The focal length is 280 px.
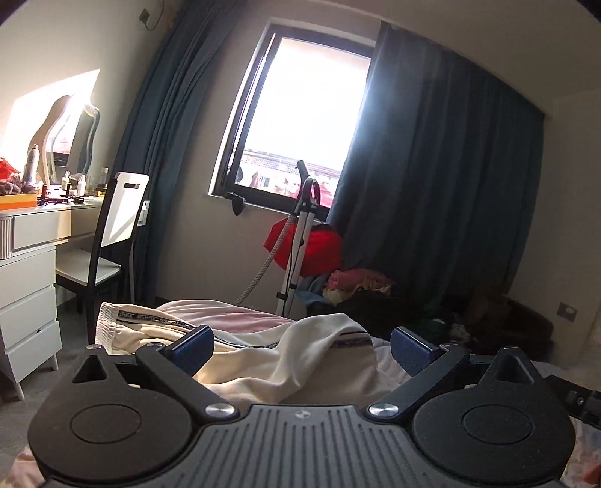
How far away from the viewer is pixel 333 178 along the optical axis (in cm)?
180.6

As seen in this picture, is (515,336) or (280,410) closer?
(280,410)

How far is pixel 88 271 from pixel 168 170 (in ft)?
2.783

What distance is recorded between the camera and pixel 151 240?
171.8cm

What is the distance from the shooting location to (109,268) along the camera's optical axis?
1.265 m

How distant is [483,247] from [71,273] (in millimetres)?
2554

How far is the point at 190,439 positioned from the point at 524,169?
2.448 m

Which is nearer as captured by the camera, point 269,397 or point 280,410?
point 280,410

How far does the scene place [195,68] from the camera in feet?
4.753

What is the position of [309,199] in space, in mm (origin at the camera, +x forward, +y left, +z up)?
(1165, -23, 261)

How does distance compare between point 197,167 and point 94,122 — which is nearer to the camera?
point 94,122

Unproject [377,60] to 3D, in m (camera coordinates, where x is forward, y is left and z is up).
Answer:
(1.475, -0.488, 1.345)

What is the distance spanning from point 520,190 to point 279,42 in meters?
2.140

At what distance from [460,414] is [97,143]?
6.513 feet

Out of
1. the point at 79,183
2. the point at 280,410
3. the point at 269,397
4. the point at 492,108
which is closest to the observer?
the point at 280,410

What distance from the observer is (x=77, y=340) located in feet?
3.770

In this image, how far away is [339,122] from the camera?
1739 millimetres

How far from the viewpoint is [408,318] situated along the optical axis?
1292 mm

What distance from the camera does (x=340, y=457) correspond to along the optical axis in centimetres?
4.6

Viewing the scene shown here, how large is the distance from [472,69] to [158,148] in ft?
7.633

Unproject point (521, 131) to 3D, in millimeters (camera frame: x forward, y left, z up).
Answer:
(1526, -1712, 1025)

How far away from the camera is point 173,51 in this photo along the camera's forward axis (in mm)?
1386

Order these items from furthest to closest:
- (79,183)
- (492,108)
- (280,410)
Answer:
1. (492,108)
2. (79,183)
3. (280,410)
